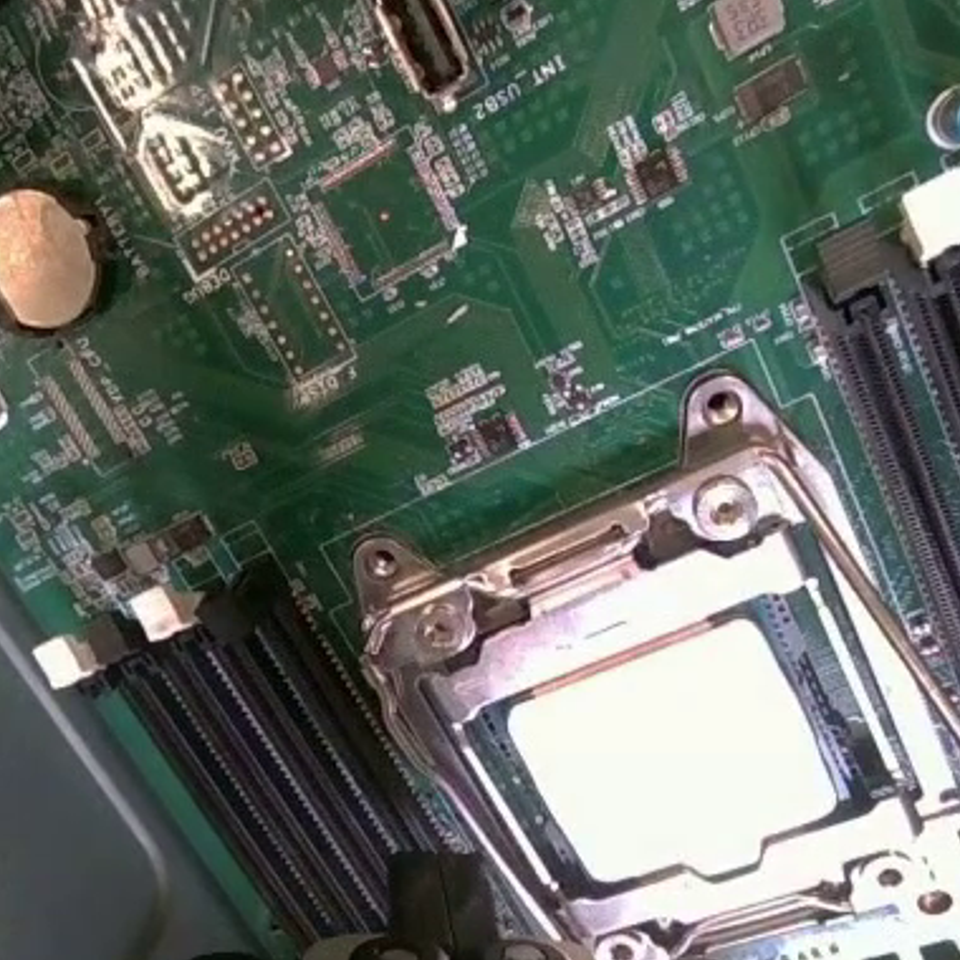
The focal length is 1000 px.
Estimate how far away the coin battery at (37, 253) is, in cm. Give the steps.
True size ≈ 2.0 cm
Endpoints: (1, 194), (77, 317)
Size in pixels = sqrt((77 - 1)^2 + (317 - 194)^2) = 145 px
Distance from the camera = focal length * true size / size in pixels = 1000 * 2.0 / 145 = 13.8 cm
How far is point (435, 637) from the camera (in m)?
0.158
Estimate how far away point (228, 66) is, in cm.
13.5
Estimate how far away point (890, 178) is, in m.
0.125
